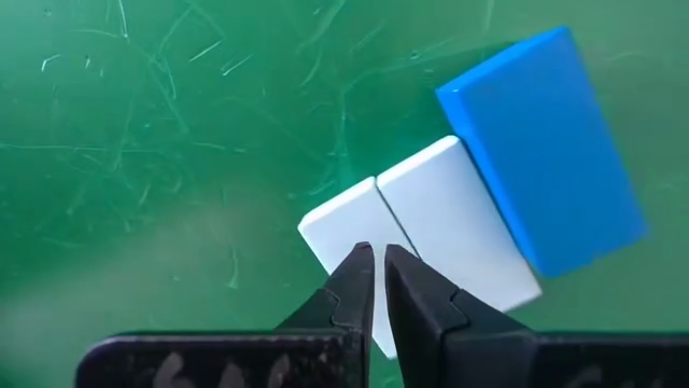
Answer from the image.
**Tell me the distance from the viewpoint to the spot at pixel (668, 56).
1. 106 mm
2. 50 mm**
1. 106 mm

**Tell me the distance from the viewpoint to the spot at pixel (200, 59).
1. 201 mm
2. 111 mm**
2. 111 mm

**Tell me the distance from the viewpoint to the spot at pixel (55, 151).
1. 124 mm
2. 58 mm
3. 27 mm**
1. 124 mm

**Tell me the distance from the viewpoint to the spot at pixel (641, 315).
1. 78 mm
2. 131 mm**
2. 131 mm

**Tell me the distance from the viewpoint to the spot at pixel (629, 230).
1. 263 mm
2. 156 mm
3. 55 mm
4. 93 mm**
4. 93 mm

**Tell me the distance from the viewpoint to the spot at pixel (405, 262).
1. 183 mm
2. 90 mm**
2. 90 mm

